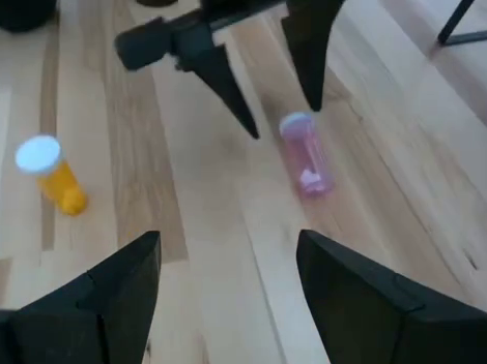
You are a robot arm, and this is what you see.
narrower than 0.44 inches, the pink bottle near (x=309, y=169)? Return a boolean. False
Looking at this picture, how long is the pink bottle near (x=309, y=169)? Approx. 2.5 inches.
